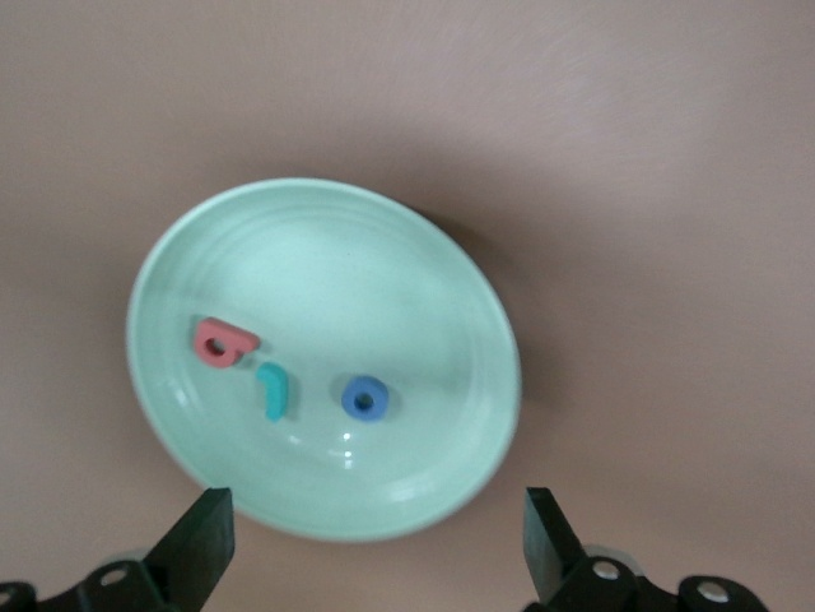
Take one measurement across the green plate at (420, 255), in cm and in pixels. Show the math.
Physical size ≈ 19.9 cm
Edge pixels: (157, 243), (491, 474)
Apparent size = √((491 - 157)² + (474 - 243)²) = 406 px
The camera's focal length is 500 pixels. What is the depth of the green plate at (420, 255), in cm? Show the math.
Distance from the camera = focal length · physical size / apparent size = 500 · 19.9 / 406 = 24.5 cm
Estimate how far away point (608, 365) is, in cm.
25.2
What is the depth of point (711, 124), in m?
0.21
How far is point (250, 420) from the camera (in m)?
0.28
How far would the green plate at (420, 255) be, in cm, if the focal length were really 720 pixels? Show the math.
Distance from the camera = focal length · physical size / apparent size = 720 · 19.9 / 406 = 35.3 cm
